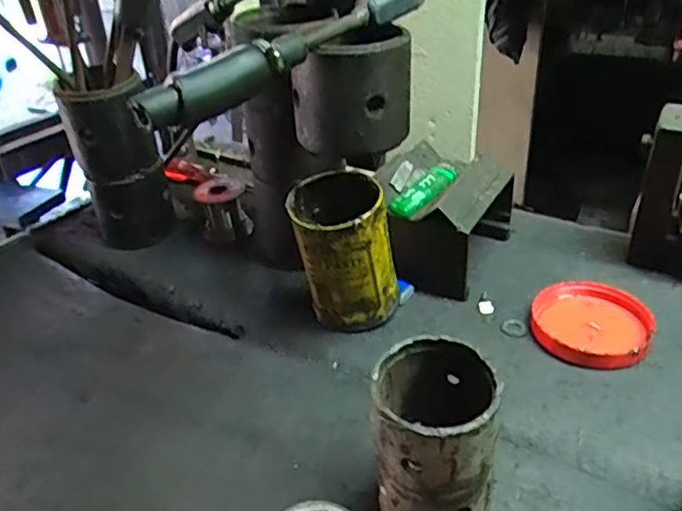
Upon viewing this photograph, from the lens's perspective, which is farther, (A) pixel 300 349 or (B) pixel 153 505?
(A) pixel 300 349

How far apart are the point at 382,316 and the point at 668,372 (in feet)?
0.715

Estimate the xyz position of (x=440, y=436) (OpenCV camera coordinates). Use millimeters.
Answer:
(48, 87, 295)

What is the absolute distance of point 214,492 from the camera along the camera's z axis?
1.313 ft

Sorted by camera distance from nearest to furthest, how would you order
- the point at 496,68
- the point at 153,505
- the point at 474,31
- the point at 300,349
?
the point at 153,505 → the point at 300,349 → the point at 474,31 → the point at 496,68

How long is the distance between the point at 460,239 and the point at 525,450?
0.577ft

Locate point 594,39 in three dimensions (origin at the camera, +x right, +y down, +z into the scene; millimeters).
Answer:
(1080, -921, 2578)

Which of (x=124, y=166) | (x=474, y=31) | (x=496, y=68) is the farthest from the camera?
(x=496, y=68)

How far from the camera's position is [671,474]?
15.17 inches

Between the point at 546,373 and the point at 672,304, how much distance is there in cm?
14.6

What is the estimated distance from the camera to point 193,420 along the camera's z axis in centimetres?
44.8

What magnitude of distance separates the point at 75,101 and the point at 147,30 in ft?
0.308

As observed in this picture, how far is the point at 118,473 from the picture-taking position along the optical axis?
1.369 feet

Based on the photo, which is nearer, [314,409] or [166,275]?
[314,409]

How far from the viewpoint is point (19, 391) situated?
1.640ft

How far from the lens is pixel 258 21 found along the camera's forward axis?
1.750 feet

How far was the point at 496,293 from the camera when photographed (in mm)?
545

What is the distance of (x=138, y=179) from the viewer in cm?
61.6

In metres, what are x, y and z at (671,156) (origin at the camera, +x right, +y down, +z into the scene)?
(0.270, -0.081, 0.498)

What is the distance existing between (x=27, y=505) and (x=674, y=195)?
544mm

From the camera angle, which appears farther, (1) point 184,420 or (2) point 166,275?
(2) point 166,275

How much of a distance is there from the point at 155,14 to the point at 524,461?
48.9 centimetres

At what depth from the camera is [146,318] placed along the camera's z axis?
1.840ft
